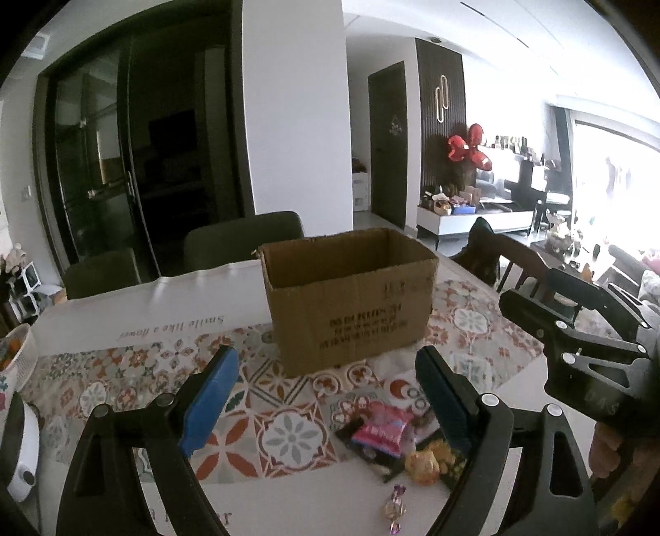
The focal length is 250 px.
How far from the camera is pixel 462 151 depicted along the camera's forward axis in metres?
2.19

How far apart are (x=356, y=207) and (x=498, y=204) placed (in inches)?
81.83

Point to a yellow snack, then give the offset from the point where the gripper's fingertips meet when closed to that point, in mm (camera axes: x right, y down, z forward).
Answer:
(422, 466), offset (103, 165, 75)

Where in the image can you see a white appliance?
[20,453]

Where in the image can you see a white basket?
(16, 358)

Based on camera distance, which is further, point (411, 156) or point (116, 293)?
point (411, 156)

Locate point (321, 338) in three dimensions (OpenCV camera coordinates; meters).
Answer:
(-0.007, 0.075, 0.325)

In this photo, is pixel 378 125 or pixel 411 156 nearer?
pixel 411 156

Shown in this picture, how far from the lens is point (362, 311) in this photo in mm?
322

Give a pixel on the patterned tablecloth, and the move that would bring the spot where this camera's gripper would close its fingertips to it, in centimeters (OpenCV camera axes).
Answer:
(288, 429), offset (-4.8, 15.3, 14.8)

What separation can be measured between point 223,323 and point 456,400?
0.47 m

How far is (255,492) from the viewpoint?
200mm

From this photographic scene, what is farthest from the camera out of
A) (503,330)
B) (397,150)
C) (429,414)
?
(397,150)

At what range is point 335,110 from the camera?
122.1 centimetres

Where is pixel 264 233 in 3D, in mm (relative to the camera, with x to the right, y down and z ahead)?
(-187, -142, 736)

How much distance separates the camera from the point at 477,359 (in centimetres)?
35.0

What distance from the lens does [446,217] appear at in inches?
87.08

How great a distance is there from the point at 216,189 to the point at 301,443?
1528 mm

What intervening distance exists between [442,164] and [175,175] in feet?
8.33

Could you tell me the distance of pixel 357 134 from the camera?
11.380ft

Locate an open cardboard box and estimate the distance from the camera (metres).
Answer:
[351,297], 0.304 metres

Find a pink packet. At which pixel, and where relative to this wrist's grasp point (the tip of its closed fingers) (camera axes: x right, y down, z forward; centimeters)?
[381,429], offset (6.1, 13.3, 11.5)

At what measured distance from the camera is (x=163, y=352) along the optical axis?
39.2 cm
